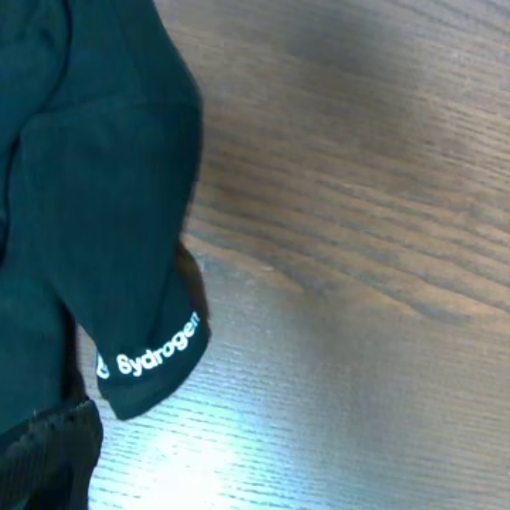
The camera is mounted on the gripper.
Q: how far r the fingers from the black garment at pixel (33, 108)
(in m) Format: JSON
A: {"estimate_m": 0.241}
